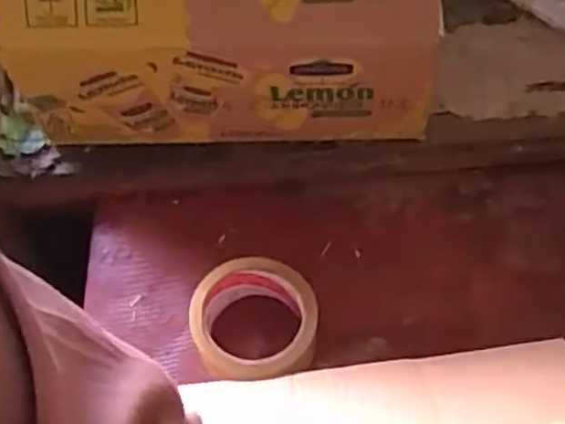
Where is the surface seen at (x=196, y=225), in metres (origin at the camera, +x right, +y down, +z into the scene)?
(-0.076, 0.012, 0.654)

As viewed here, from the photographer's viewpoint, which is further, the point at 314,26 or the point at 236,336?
the point at 236,336

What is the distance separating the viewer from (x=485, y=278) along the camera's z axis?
2.054 ft

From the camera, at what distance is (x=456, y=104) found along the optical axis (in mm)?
678

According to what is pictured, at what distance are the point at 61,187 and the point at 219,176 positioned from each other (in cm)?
13.9

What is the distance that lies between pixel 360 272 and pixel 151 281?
0.181 meters

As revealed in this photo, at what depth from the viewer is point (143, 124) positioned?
24.81 inches

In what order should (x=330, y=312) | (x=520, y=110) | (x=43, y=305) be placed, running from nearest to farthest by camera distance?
(x=43, y=305) < (x=330, y=312) < (x=520, y=110)

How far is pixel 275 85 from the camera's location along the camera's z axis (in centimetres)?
58.3

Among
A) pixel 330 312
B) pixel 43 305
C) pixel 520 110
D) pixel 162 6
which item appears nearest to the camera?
pixel 43 305

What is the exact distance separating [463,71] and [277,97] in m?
0.192

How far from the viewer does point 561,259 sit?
63.0 cm

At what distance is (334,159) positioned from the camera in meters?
0.658

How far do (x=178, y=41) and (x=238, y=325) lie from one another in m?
0.236

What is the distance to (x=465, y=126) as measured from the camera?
0.656 m

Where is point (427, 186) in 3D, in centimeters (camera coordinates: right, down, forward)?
(13.2, -2.3, 66.0)

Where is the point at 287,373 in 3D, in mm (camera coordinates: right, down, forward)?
(4, 121, 548)

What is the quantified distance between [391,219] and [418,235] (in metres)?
0.028

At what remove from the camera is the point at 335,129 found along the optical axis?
24.92 inches

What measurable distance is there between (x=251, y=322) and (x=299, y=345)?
80mm

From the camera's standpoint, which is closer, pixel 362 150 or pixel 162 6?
pixel 162 6

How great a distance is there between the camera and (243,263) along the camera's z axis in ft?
1.906

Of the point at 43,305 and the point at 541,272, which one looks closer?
the point at 43,305
